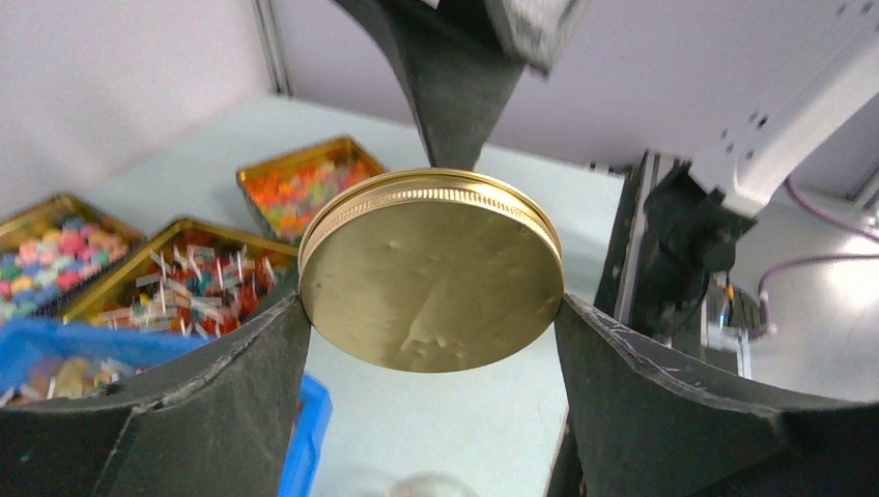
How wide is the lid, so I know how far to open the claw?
7.5 centimetres.

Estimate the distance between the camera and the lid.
12.6 centimetres.

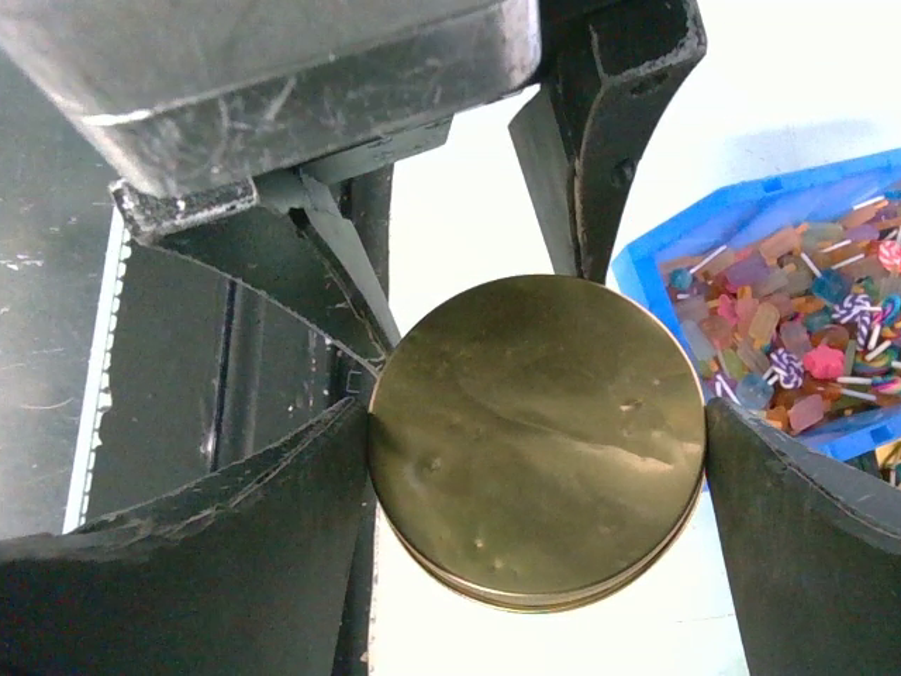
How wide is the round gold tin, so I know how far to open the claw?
7.8 centimetres.

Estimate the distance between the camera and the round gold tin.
14.1 centimetres.

